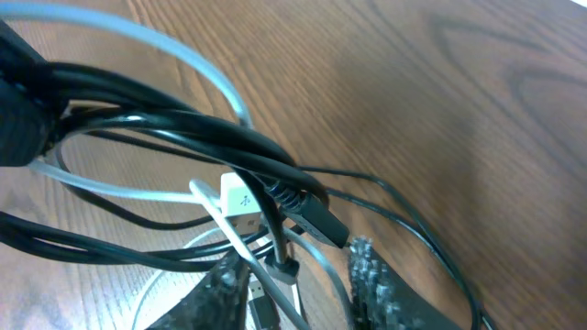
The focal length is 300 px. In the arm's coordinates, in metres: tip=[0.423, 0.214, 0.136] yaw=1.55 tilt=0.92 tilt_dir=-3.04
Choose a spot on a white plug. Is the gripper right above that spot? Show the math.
White plug: at (240, 198)
Going straight down, the gripper lands at: (298, 279)
Offset right in the image ≈ -0.013 m
Offset up in the image ≈ 0.021 m
Image right, in the arm's axes = (cos(yaw), sin(yaw)) = (cos(1.55), sin(1.55)) = (0.021, 1.000)
Image up, in the arm's axes = (-sin(yaw), cos(yaw)) = (-1.000, 0.021)
Move = offset right × image right + offset up × image up = -0.013 × (0.021, 1.000) + 0.021 × (-1.000, 0.021) = (-0.021, -0.013) m
Goal = tip + move = (0.423, 0.214) + (-0.021, -0.013) = (0.402, 0.201) m
Length of the move = √((-0.021)² + (-0.013)²) = 0.025 m
Lined up (within 0.02 m)? 0.025 ≥ 0.02, so no
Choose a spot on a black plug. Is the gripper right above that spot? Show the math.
Black plug: at (315, 220)
Going straight down, the gripper lands at: (298, 279)
Offset right in the image ≈ 0.010 m
Offset up in the image ≈ 0.014 m
Image right, in the arm's axes = (cos(yaw), sin(yaw)) = (cos(1.55), sin(1.55)) = (0.021, 1.000)
Image up, in the arm's axes = (-sin(yaw), cos(yaw)) = (-1.000, 0.021)
Move = offset right × image right + offset up × image up = 0.010 × (0.021, 1.000) + 0.014 × (-1.000, 0.021) = (-0.014, 0.010) m
Goal = tip + move = (0.423, 0.214) + (-0.014, 0.010) = (0.409, 0.224) m
Length of the move = √((-0.014)² + 0.010²) = 0.017 m
Lined up (within 0.02 m)? 0.017 < 0.02, so yes
